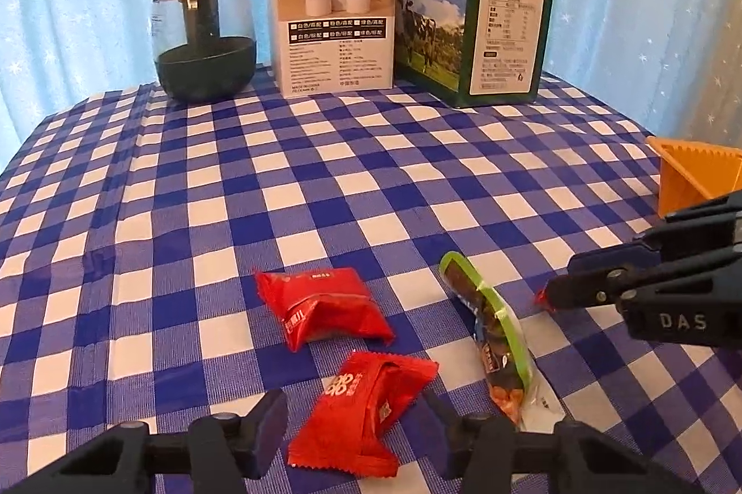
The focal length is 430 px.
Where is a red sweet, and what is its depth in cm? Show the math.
Pixel: (372, 390)
Edges: (338, 469), (385, 353)
Size in pixels = √((385 - 338)² + (469 - 353)²) = 125 px
Actual size ≈ 5.5 cm
Distance = focal length × actual size / size in pixels = 430 × 5.5 / 125 = 18.9 cm
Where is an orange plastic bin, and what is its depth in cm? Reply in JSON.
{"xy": [696, 167], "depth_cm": 30.2}
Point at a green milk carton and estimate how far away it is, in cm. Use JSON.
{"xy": [473, 1], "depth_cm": 34.2}
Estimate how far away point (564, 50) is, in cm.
69.8
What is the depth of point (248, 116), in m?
0.413
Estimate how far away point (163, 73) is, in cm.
41.5
